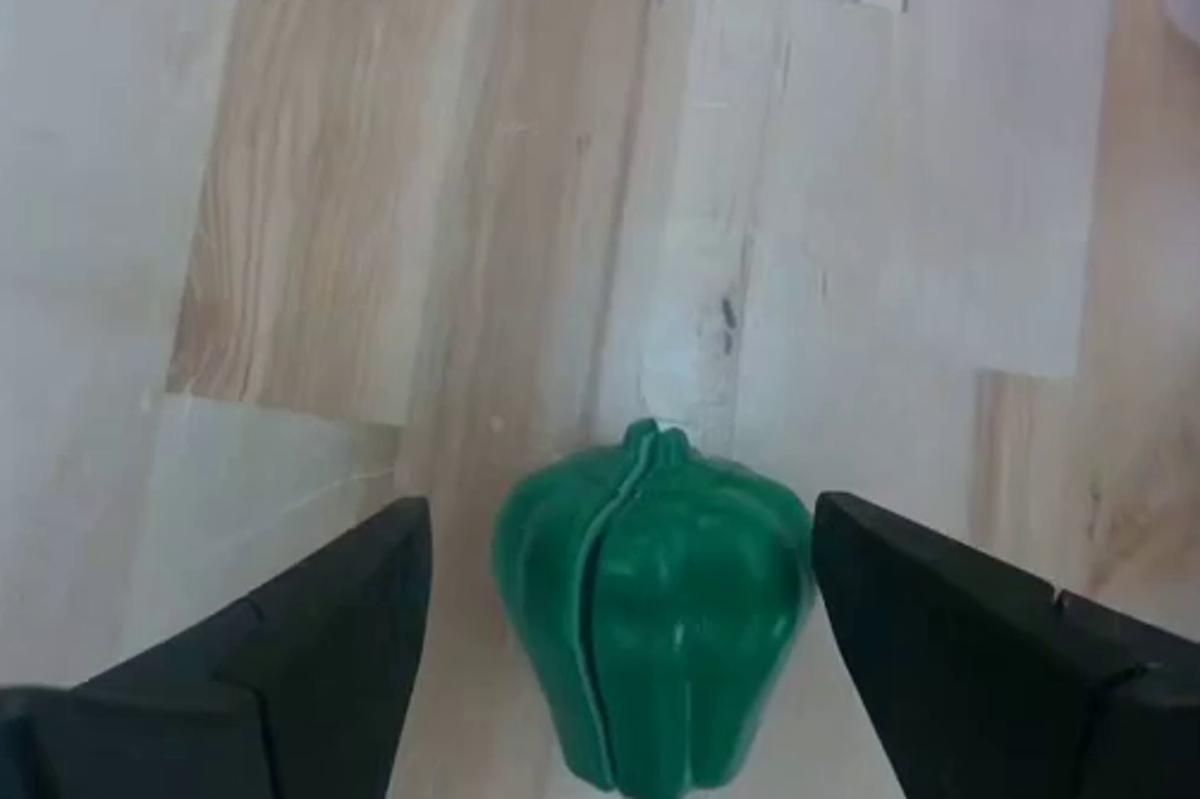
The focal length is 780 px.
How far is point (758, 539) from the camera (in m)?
0.112
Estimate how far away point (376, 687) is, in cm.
8.3
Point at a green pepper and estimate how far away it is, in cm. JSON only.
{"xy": [656, 601], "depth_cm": 10.8}
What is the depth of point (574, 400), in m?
0.148
